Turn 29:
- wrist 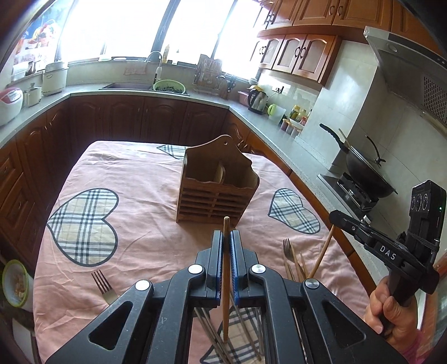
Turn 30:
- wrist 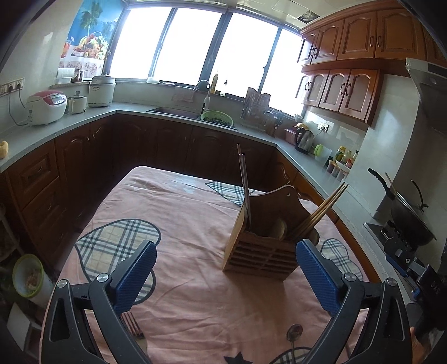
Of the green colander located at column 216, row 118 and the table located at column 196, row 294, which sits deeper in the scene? The green colander
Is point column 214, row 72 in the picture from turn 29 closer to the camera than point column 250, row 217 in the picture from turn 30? No
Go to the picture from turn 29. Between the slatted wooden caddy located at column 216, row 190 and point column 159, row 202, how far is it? 151 mm
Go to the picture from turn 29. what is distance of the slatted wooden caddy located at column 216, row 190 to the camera 321 mm
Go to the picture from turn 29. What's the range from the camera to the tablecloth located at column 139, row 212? 336 mm
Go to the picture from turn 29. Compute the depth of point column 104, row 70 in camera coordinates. 1117 mm
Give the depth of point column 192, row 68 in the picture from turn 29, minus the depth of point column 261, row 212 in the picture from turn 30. 1147 mm
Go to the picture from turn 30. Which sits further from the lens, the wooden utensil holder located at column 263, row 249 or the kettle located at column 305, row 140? The kettle
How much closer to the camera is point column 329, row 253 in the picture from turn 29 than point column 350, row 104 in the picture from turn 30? 463 mm
